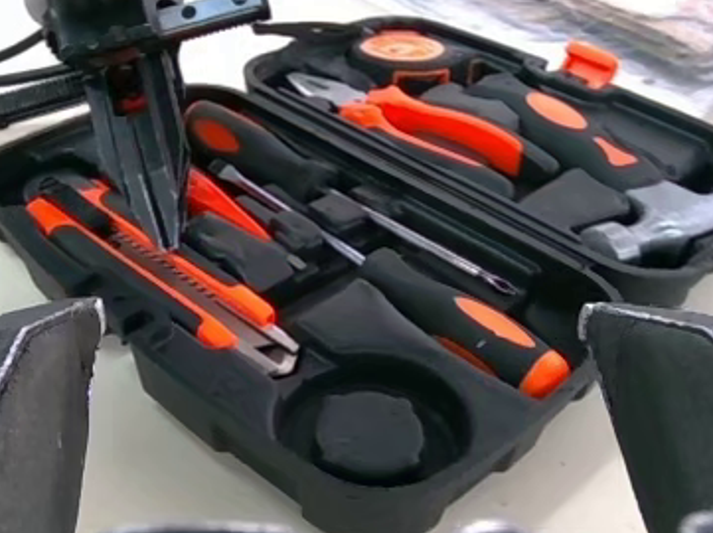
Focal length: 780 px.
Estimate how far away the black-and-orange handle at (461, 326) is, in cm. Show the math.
Actual span ≈ 1.9 cm
Edge pixels: (449, 348), (477, 300)
Span in the image = sqrt((477 - 449)^2 + (348 - 300)^2) = 56 px
Distance from the camera = focal length * actual span / span in the image = 780 * 1.9 / 56 = 26.5 cm
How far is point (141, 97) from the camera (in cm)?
29.9
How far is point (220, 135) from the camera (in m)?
0.355
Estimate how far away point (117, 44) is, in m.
0.271
